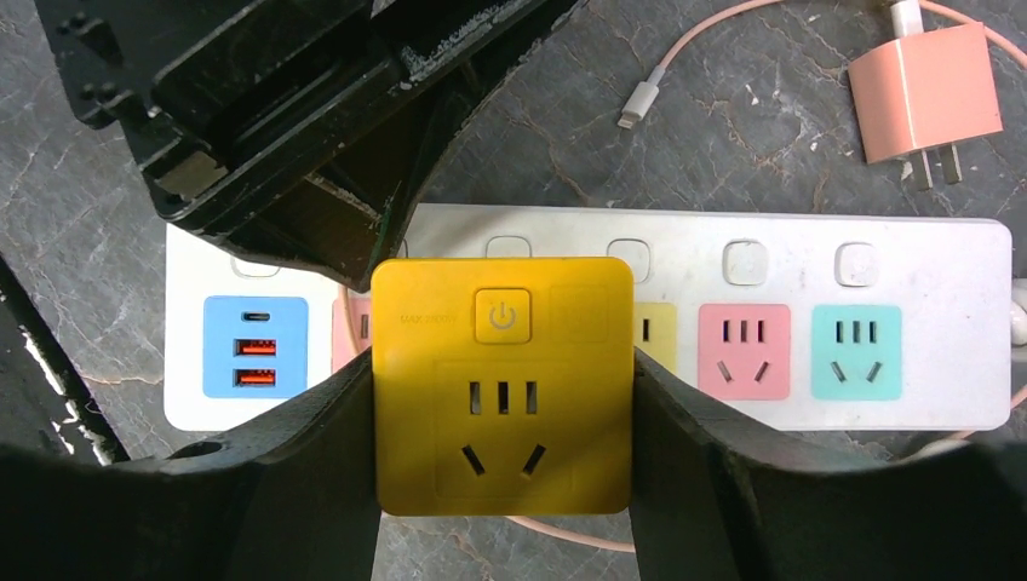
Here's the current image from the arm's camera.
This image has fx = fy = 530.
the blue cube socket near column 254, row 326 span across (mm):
34
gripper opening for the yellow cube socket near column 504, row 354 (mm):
57
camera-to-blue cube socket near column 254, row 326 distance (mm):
173
